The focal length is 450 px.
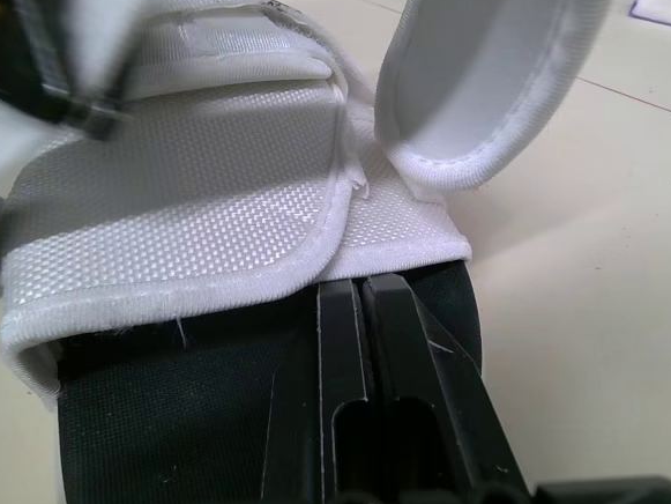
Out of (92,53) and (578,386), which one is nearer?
(92,53)

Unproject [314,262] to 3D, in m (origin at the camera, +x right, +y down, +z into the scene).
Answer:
(-0.004, 0.002, 0.085)

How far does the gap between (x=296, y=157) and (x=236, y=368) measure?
46mm

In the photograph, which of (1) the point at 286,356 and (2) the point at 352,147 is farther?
(2) the point at 352,147

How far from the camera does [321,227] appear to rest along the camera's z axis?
8.9 cm

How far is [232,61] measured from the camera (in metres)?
0.102

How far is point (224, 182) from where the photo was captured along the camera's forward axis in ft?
0.302

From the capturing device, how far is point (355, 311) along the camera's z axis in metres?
0.073

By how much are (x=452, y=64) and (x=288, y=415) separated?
0.214ft

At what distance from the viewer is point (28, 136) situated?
66mm

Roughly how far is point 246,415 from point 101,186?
0.172 ft

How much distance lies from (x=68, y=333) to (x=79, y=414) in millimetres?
17

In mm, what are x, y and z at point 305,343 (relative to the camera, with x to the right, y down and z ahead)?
(-5, 14, 71)

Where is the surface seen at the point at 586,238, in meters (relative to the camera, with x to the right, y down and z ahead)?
(0.087, -0.005, 0.157)

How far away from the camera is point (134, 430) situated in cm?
8.0

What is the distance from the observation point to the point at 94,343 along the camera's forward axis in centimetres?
8.5

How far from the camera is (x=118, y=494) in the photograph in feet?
0.246

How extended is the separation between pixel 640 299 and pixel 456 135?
0.093 meters

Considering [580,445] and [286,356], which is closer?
[286,356]

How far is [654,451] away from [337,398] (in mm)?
89

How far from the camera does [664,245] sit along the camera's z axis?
0.157 meters
